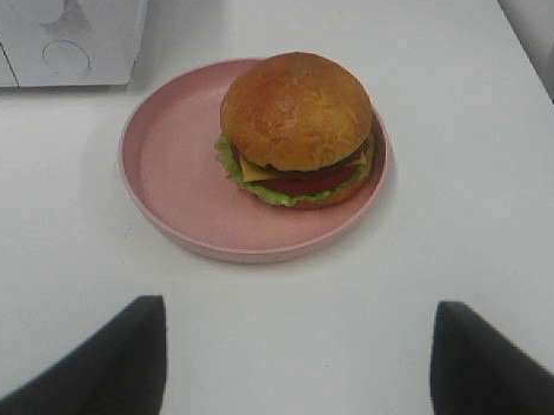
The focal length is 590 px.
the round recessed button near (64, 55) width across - 3.4 cm
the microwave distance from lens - 42.2 cm
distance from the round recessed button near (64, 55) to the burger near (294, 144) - 22.1 cm
